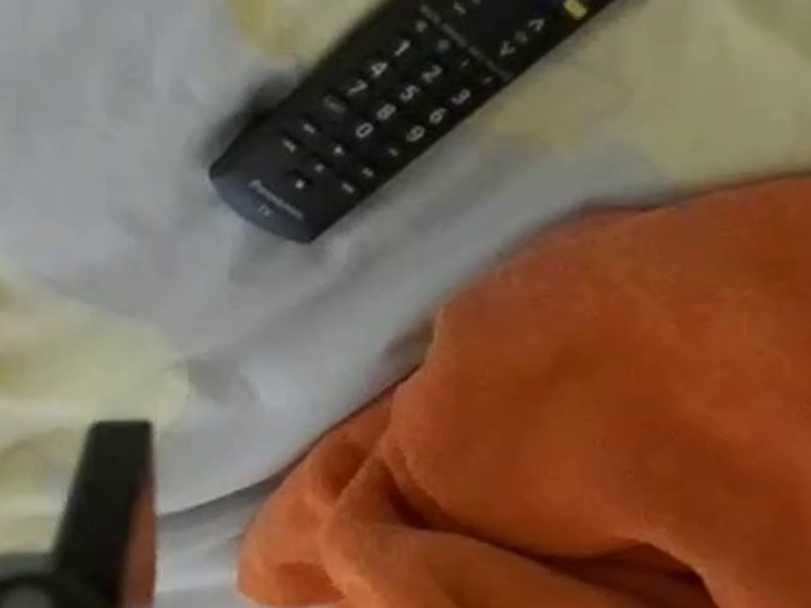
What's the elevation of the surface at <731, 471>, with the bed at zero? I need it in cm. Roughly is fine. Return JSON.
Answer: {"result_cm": 8}
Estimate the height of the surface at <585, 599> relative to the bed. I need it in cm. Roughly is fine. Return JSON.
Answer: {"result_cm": 9}
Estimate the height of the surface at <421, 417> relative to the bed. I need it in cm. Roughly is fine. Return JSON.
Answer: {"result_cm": 6}
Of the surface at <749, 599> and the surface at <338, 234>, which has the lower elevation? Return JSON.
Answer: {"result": "surface at <338, 234>"}
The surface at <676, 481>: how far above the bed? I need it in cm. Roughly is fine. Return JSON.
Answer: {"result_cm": 8}
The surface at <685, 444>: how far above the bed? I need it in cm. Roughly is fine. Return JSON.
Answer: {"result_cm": 8}
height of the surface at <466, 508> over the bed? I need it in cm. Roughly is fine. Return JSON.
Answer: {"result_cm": 7}
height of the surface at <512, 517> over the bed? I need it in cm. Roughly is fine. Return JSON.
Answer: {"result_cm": 8}
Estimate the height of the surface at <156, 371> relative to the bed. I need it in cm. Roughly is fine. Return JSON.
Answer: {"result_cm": 0}
